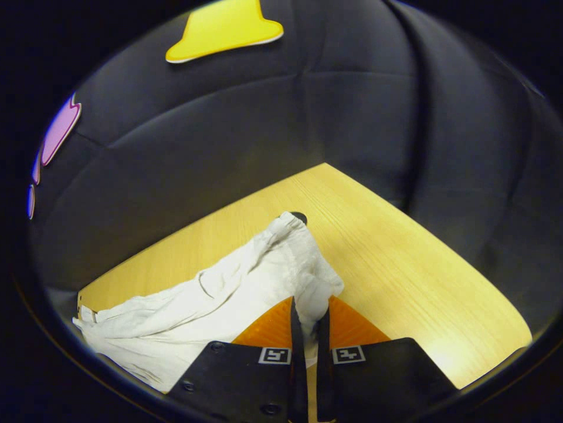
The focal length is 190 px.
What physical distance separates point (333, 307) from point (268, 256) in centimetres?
10.9

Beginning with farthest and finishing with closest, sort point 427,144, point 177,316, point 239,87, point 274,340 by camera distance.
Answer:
1. point 427,144
2. point 239,87
3. point 177,316
4. point 274,340

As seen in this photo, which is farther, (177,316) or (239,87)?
(239,87)

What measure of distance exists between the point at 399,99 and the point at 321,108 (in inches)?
6.30

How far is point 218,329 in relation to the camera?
145mm

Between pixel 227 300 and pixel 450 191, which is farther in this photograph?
pixel 450 191

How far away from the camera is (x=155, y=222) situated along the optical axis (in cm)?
31.8

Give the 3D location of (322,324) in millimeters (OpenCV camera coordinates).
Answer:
(20, 71, 85)

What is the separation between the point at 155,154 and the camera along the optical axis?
0.233 metres

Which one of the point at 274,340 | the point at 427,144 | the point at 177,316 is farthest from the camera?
the point at 427,144

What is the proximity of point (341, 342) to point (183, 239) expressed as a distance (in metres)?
0.322

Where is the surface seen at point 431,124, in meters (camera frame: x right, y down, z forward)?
(0.278, -0.196, 0.237)

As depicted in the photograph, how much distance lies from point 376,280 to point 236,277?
14.7cm

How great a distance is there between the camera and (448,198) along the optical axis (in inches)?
11.31

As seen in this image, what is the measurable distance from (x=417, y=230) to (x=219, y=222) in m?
0.301

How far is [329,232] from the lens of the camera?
0.224m

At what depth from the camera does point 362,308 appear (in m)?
0.137

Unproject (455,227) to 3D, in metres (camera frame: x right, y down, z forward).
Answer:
(0.406, 0.039, 0.299)

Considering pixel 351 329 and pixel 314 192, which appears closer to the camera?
pixel 351 329

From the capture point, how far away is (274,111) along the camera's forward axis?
25.9cm

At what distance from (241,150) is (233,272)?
214mm

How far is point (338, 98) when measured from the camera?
26.4 centimetres

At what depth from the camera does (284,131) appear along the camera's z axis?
0.293 metres
